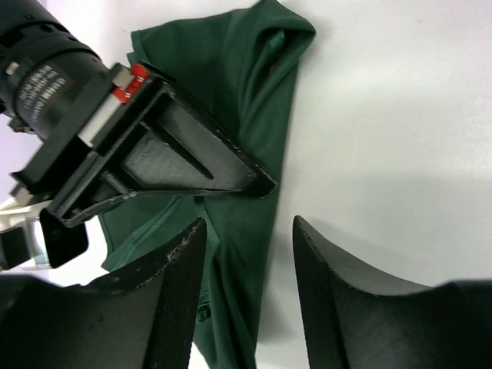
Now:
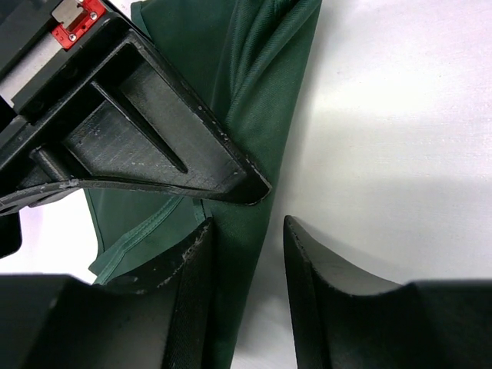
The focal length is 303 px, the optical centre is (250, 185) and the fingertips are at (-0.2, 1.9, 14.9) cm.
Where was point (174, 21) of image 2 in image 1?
[172, 50]
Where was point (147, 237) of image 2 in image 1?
[154, 233]
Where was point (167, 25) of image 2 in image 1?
[166, 53]
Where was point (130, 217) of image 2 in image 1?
[136, 219]
